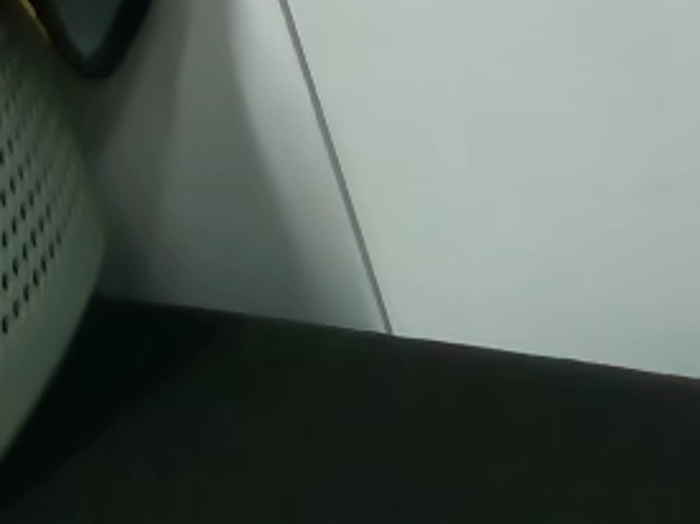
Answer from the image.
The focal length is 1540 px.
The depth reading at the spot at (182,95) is 56.8 cm.
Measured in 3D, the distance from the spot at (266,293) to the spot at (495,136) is 14.9 cm.
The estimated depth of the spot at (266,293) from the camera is 60.4 cm.
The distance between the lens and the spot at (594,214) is 48.3 cm.
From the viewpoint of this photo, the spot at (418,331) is 56.5 cm away.
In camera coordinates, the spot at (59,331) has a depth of 52.8 cm.
